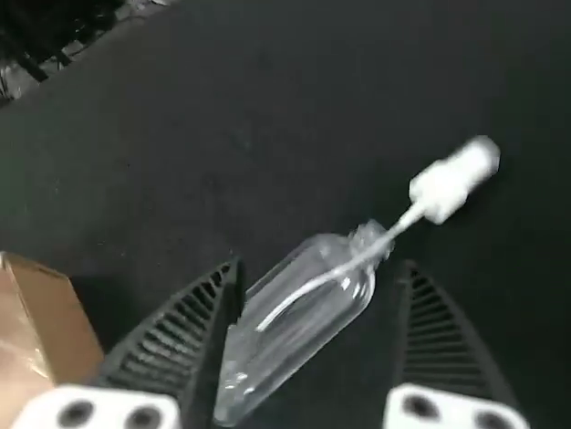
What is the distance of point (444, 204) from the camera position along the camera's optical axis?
0.703 ft

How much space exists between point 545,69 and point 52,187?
33.0 cm

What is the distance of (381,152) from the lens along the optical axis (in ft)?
0.78

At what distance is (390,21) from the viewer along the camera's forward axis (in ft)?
0.89

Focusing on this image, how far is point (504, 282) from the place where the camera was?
0.20 m

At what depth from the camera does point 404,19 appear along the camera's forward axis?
0.877 ft

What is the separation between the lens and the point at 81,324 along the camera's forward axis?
0.817ft

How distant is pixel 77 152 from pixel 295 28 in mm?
185

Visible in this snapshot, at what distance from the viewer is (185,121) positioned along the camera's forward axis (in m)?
0.29

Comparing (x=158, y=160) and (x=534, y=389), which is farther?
(x=158, y=160)

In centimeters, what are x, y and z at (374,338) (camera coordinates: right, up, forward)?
(4.5, -6.3, 21.2)

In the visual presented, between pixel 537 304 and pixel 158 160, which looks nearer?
pixel 537 304

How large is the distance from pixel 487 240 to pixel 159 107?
234 millimetres

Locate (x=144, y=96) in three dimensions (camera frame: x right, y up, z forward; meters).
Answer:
(-0.106, 0.089, 0.312)

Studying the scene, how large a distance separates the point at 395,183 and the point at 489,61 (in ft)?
0.29

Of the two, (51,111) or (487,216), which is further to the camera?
(51,111)

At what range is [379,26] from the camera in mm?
271

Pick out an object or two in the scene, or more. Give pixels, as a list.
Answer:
- box (32, 308)
